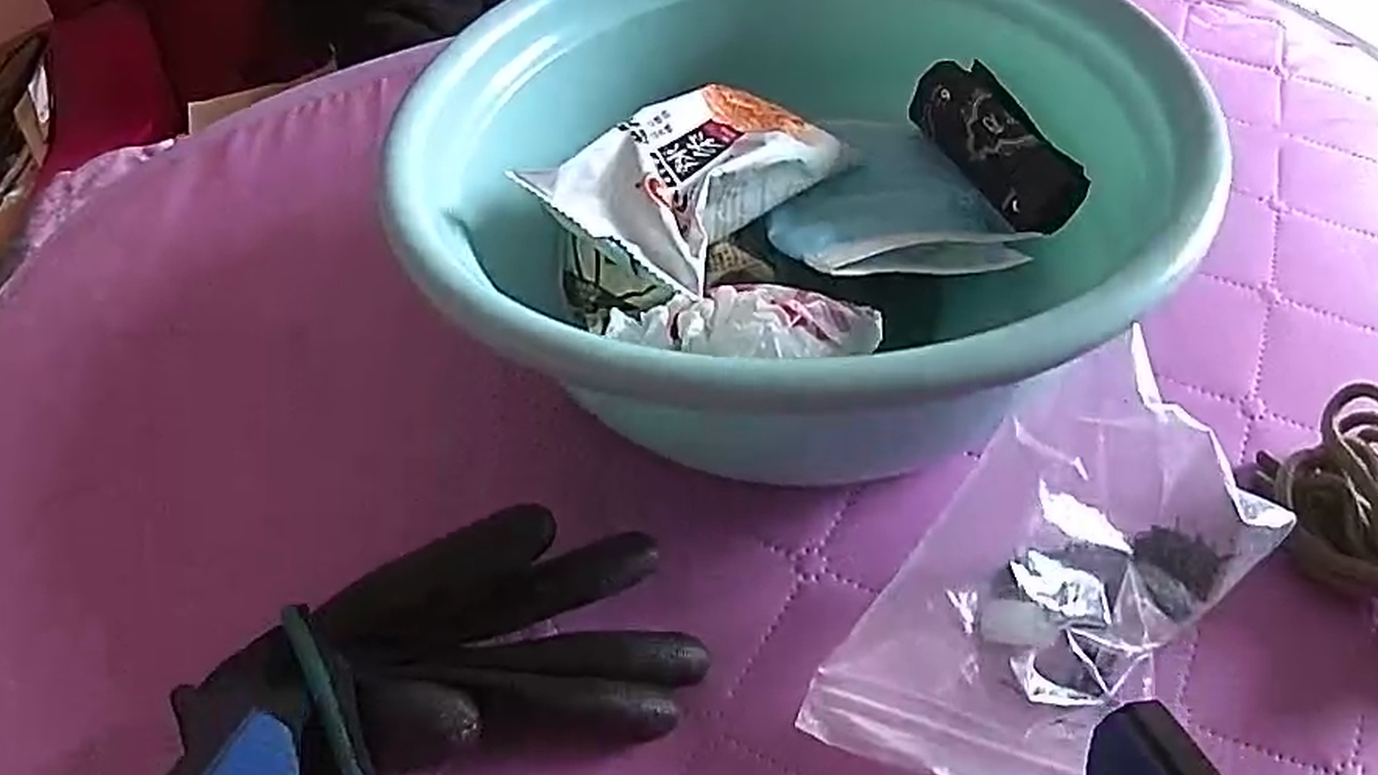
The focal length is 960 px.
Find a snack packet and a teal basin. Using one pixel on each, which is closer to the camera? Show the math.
Snack packet: at (730, 320), depth: about 28.7 cm
Teal basin: at (825, 17), depth: about 37.8 cm
Compare the depths: 28.7 < 37.8
Closer: snack packet
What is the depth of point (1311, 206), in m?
0.35
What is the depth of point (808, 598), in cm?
28.1
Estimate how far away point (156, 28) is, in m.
0.99
